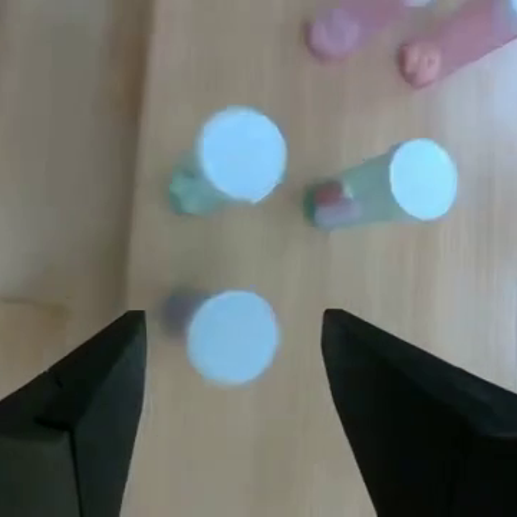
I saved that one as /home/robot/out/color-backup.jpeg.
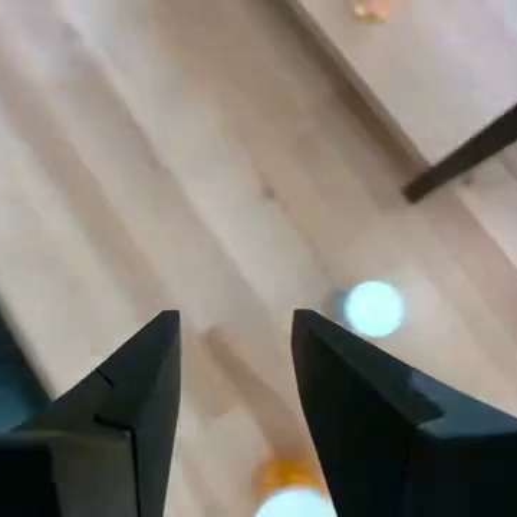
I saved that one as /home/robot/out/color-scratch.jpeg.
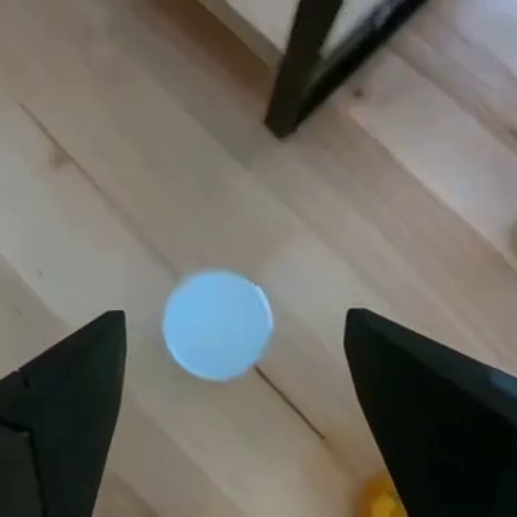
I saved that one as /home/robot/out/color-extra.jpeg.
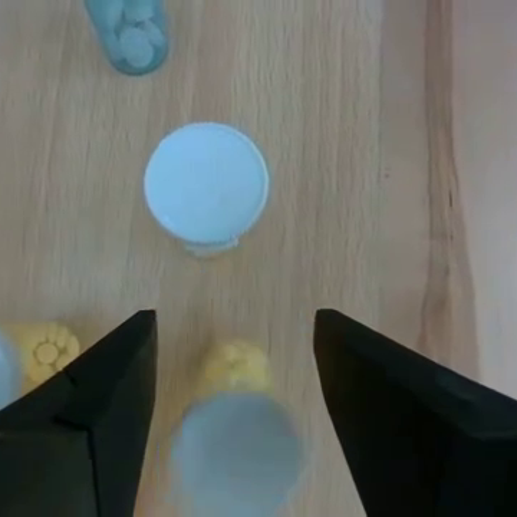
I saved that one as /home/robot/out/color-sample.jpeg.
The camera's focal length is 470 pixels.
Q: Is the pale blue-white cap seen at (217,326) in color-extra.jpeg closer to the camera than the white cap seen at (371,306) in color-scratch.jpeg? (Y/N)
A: Y
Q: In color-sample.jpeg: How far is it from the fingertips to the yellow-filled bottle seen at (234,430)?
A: 2.4 cm
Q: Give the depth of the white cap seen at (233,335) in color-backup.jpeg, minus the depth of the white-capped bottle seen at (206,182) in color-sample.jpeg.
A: 3.4 cm
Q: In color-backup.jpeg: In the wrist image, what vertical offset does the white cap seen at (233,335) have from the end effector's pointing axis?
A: down 1.1 cm
